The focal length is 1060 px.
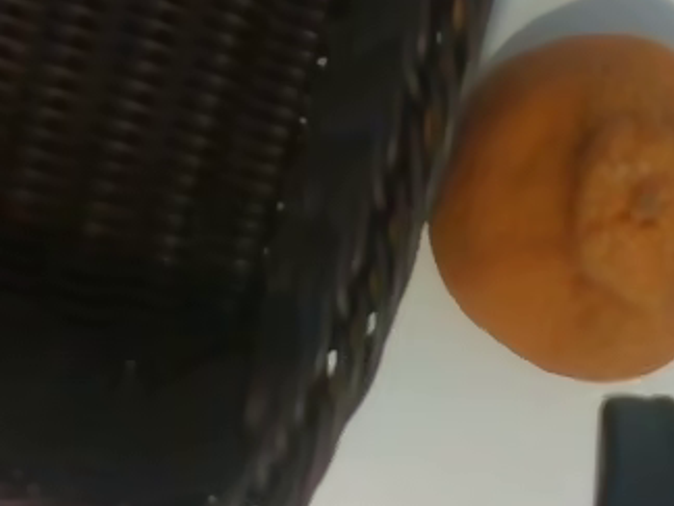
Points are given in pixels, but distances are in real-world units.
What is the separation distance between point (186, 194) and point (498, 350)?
0.11 metres

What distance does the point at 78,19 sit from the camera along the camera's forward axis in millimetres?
309

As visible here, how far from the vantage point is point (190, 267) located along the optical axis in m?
0.32

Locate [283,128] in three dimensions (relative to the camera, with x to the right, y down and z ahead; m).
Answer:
(-0.016, -0.037, 0.314)

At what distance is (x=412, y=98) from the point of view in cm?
21.7

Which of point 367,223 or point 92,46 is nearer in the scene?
point 367,223

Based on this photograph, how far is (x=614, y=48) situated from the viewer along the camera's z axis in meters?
0.30

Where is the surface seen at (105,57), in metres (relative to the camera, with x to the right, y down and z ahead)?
(-0.066, -0.056, 0.310)

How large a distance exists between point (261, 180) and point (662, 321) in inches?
4.80

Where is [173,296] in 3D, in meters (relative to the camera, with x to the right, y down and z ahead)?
(-0.047, 0.012, 0.322)

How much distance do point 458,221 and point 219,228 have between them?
0.07 m

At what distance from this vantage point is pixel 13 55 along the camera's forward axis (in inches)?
12.24

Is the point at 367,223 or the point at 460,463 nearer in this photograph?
the point at 367,223

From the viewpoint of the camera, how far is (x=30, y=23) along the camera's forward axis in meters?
0.31

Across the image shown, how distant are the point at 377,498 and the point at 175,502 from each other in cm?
13.2

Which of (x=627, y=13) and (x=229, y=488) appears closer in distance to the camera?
(x=229, y=488)

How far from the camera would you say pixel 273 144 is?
31.5cm

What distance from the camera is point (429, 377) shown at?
350 millimetres

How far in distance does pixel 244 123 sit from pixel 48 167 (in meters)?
0.06

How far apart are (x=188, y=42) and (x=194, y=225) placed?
0.176 feet

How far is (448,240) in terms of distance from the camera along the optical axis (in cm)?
31.6
